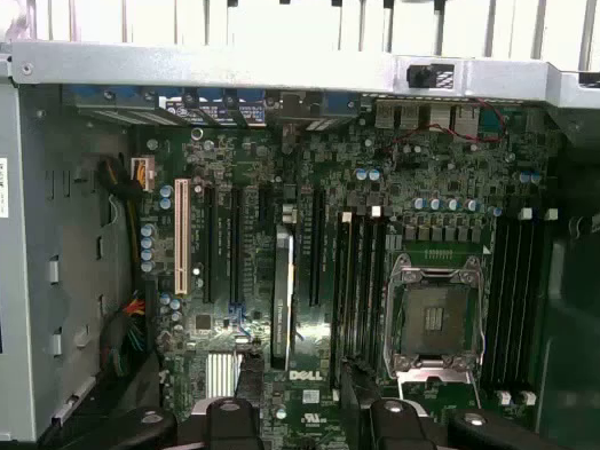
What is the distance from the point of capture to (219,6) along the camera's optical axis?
0.21 m

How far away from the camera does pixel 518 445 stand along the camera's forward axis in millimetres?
89

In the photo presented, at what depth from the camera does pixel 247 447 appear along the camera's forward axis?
8.7cm

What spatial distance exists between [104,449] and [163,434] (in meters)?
0.01

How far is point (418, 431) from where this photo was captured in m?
0.10

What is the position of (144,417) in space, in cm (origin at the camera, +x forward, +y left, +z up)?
(9.7, 3.4, -4.2)

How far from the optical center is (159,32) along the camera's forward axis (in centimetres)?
21.0

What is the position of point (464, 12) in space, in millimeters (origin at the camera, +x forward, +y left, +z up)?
(220, -79, 103)

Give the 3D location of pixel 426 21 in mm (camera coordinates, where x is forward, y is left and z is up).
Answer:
(220, -61, 98)

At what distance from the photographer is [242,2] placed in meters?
0.21

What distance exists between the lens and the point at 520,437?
93 mm

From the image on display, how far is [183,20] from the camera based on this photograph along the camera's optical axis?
21.1cm

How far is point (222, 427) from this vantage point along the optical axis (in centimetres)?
9.5
